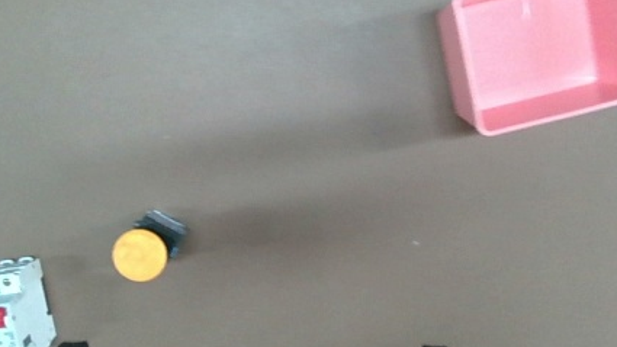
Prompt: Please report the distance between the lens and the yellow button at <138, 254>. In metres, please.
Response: 0.411

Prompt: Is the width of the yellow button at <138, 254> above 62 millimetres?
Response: No.

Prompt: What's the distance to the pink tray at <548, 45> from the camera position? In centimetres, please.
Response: 48.4

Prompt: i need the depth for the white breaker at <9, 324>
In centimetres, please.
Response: 42.7

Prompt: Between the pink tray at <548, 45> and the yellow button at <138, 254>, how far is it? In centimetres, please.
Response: 38.0

